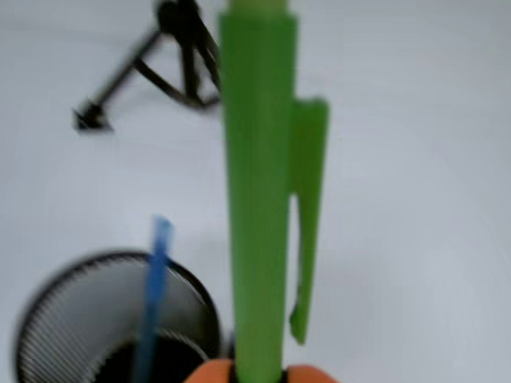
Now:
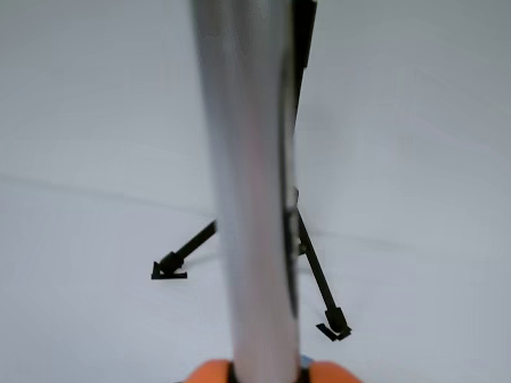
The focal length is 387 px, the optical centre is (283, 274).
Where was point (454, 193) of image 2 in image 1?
[390, 37]
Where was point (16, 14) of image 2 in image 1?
out of view
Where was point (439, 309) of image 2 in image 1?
[360, 165]
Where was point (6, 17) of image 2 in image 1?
out of view
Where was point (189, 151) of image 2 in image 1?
out of view
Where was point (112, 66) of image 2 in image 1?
out of view
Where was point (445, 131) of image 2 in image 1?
out of view
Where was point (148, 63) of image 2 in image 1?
out of view
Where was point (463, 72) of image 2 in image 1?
out of view
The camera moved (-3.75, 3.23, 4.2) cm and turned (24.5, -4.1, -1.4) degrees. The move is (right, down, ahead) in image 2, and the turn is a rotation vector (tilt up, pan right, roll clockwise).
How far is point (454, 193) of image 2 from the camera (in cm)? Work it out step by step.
Same point in image 1: (390, 37)
Lens distortion: small
Corrected for the turn = (390, 37) rotated by (-24.5, 4.1, 1.4) degrees = (406, 227)
Disparity in x = 406 - 454 = -48 px
Pixels from centre = 406 - 283 = 123 px
Depth = (focal length · move right - pixels from centre · move ahead) / disparity = (387 · (-3.75) - 123 · 4.2) / (-48) = (-1451.25 - 516.6) / (-48) = -1967.85 / (-48) = 41.0 cm
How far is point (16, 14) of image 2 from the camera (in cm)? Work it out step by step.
Same point in image 1: out of view, so can't triangulate
Depth by eye ≈ 37.2 cm
